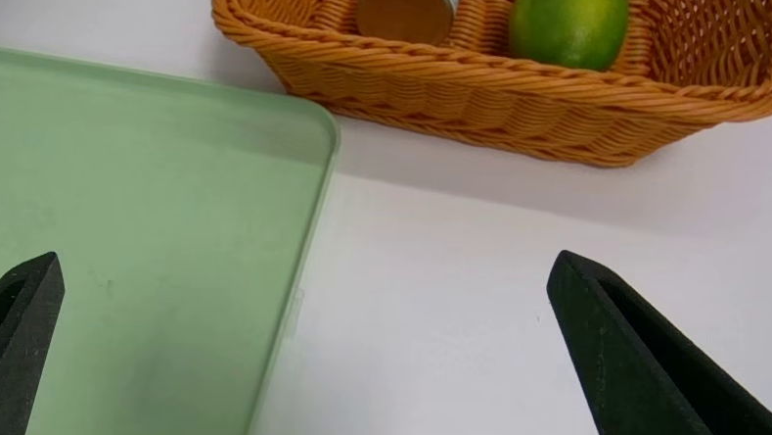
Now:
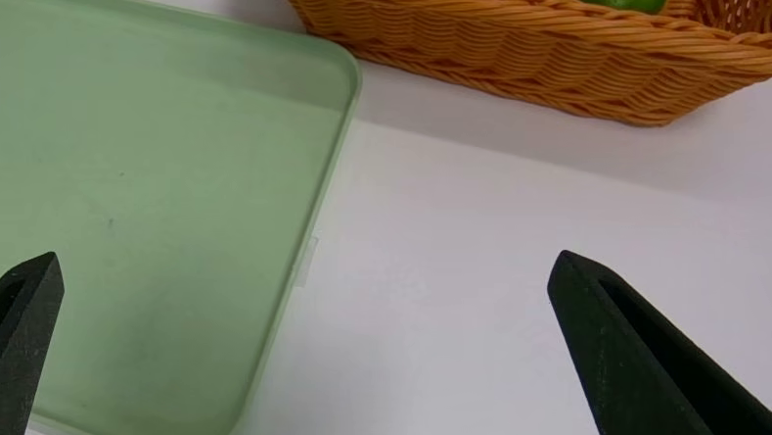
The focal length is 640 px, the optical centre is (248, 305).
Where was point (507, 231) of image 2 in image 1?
[484, 274]
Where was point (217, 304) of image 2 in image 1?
[212, 357]
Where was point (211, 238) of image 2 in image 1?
[204, 293]
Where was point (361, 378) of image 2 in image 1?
[352, 423]
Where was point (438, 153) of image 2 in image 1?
[416, 202]
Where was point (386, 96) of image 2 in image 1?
[364, 149]
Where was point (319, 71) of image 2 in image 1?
[300, 128]
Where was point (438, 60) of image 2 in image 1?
[411, 114]
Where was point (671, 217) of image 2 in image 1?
[640, 253]
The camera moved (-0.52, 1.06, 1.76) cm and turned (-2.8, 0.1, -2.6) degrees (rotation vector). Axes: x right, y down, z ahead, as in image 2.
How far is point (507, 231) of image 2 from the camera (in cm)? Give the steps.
Same point in image 1: (484, 274)
Lens distortion: small
Corrected for the turn = (484, 274) rotated by (2.8, -0.1, 2.6) degrees = (485, 253)
Parallax in x = 485 - 507 = -22 px
Pixels from centre = 485 - 248 = 237 px
Depth = (focal length * move right - pixels from centre * move ahead) / parallax = (640 * (-0.52) - 237 * 1.76) / (-22) = (-332.8 - 417.12) / (-22) = -749.92 / (-22) = 34.1 cm
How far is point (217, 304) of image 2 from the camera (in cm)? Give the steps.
Same point in image 1: (212, 357)
Lens distortion: small
Corrected for the turn = (212, 357) rotated by (2.8, -0.1, 2.6) degrees = (209, 324)
Parallax in y = 324 - 304 = 20 px
Pixels from centre = 324 - 305 = 19 px
Depth = (focal length * move down - pixels from centre * move ahead) / parallax = (640 * 1.06 - 19 * 1.76) / 20 = (678.4 - 33.44) / 20 = 644.96 / 20 = 32.2 cm
